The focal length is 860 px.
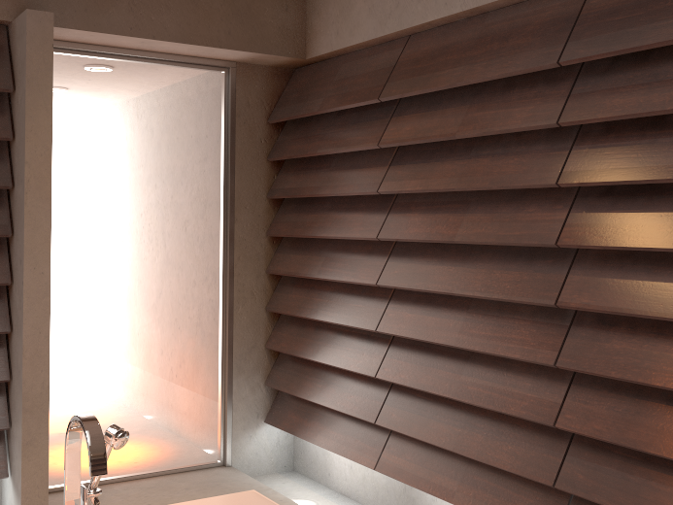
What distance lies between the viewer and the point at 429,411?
10.9 feet

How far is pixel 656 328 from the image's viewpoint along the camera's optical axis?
8.11 feet

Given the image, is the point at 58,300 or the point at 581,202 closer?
the point at 581,202

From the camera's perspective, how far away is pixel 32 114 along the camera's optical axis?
325 cm

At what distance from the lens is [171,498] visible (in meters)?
3.80

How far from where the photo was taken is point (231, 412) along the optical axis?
14.1 feet

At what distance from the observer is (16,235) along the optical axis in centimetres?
337

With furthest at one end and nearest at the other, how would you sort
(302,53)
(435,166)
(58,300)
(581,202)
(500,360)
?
(302,53) → (58,300) → (435,166) → (500,360) → (581,202)

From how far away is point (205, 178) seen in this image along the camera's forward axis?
13.8 feet

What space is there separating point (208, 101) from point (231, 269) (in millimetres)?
833

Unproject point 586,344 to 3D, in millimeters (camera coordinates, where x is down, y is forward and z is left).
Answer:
(281, 2647, -766)

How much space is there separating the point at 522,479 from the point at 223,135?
222 centimetres

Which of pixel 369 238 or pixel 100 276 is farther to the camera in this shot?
pixel 100 276

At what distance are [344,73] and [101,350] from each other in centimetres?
168

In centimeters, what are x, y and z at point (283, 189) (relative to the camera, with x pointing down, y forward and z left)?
(-31, 423, 26)

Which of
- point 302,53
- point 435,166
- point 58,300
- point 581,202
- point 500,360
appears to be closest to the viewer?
point 581,202

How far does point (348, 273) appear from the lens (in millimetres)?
3737

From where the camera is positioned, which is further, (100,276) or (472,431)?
(100,276)

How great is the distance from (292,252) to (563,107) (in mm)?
1856

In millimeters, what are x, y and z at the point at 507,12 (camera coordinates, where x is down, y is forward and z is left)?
(-865, 3065, -615)

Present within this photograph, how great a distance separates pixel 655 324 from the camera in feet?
8.16

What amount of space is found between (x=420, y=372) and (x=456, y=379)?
208 millimetres

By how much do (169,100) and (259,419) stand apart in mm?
1641
